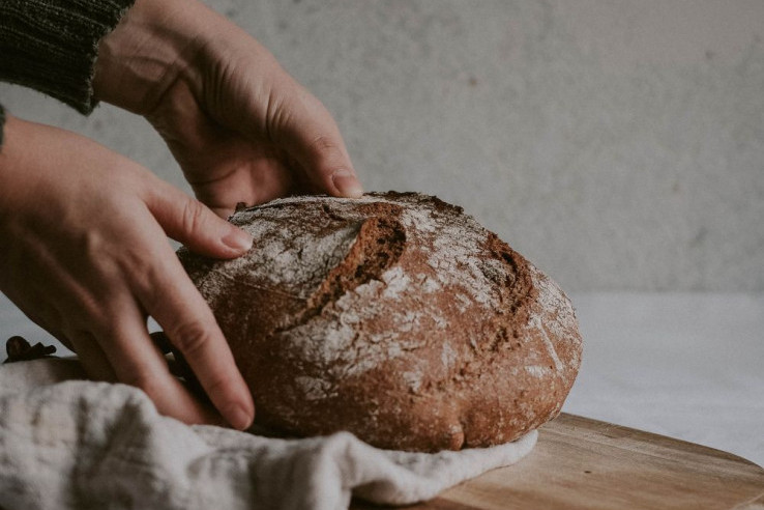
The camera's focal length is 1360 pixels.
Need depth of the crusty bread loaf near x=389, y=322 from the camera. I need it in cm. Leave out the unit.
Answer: 58.6
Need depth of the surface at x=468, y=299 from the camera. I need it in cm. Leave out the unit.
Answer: 61.1
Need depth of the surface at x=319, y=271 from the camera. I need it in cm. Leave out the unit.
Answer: 60.2
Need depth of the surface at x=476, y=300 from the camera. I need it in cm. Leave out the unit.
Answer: 61.3
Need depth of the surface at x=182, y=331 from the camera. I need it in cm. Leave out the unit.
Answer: 58.1
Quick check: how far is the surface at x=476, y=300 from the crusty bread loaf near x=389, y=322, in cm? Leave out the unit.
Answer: 4.9
